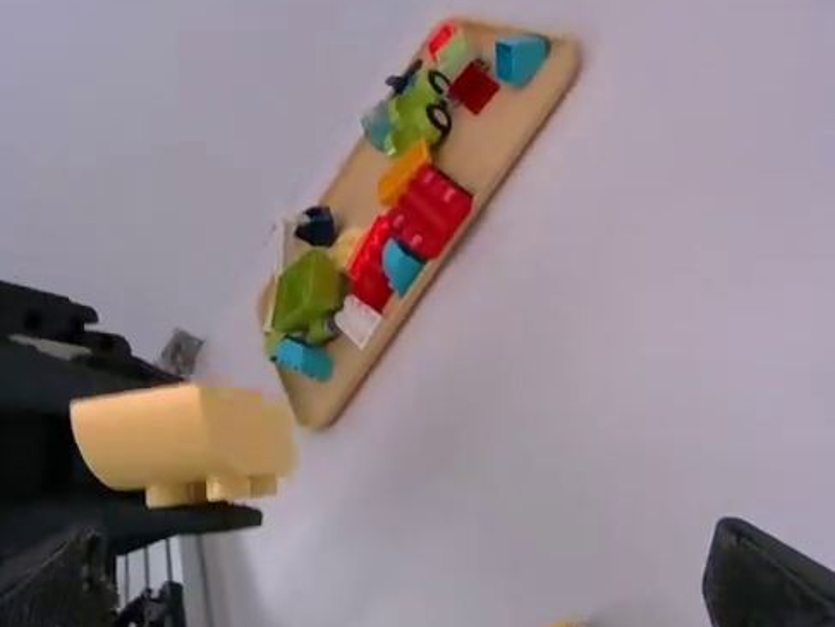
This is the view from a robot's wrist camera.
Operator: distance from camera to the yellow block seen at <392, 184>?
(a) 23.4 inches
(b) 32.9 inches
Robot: a
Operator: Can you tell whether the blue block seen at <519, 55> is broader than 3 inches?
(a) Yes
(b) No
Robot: b
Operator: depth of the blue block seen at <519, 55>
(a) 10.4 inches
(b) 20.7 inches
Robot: b
